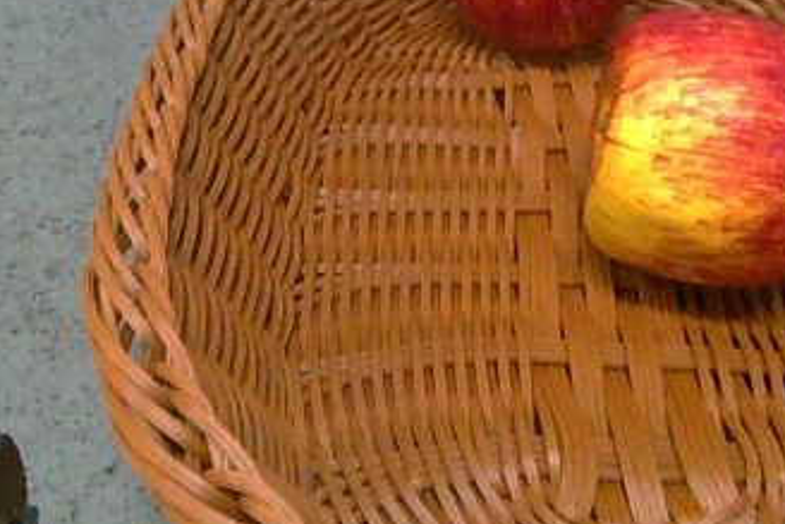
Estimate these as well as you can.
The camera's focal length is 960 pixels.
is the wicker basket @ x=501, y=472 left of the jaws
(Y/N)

N.

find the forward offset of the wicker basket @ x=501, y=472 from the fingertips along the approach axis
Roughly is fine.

Roughly 8 cm.

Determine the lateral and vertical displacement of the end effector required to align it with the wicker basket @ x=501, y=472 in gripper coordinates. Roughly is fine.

Right by 3 cm, then down by 8 cm.

